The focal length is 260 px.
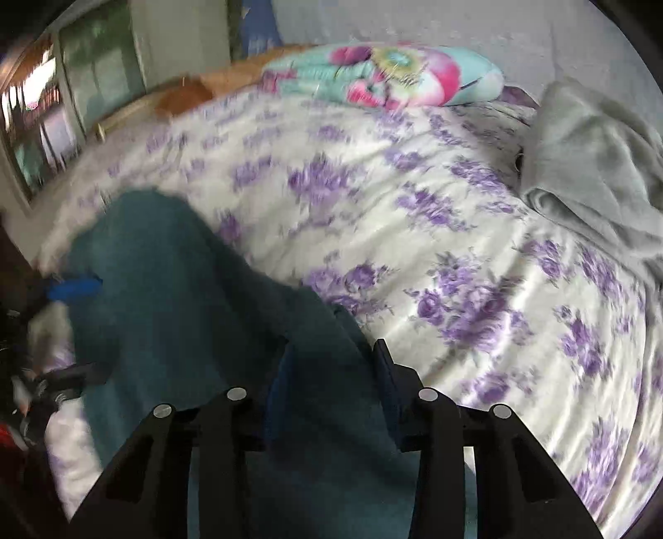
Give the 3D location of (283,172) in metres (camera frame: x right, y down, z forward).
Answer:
(-0.043, -0.096, 0.207)

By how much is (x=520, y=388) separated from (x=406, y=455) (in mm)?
69

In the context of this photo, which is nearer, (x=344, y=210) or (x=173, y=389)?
(x=173, y=389)

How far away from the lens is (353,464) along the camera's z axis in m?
0.089

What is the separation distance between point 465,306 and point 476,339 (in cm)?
2.1

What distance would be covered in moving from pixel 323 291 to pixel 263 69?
661 mm

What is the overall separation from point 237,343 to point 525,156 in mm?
302

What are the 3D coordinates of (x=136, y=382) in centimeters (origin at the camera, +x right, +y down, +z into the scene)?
(-11.3, 5.8, 10.7)

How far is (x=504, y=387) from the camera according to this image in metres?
0.100

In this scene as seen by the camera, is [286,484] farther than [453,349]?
No

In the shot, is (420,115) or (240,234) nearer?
(240,234)

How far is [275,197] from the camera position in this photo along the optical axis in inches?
7.78

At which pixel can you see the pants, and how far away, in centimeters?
(174,291), 13.6 centimeters

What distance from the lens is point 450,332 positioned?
0.124 metres

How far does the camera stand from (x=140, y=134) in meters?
0.429

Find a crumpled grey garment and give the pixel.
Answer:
[601,166]

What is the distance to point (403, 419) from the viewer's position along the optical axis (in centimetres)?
6.9

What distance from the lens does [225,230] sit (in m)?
0.180

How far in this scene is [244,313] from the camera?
0.428 feet
